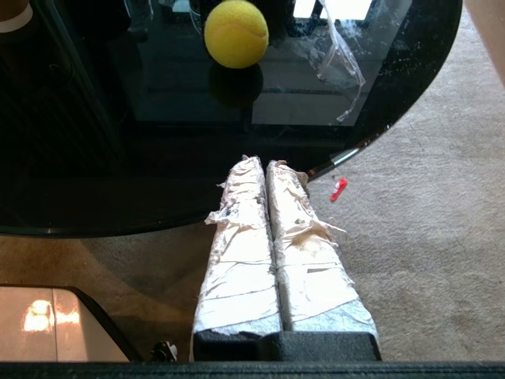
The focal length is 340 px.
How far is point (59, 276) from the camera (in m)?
0.692
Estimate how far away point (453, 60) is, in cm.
99.3
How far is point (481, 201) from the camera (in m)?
0.775
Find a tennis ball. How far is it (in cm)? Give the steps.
Position in the image: (236, 34)
Endpoints: (203, 34), (269, 34)
Size in pixels = 269 - 203 = 66 px
Physical size ≈ 6.5 cm
Distance = focal length × physical size / size in pixels = 340 × 6.5 / 66 = 33.5 cm
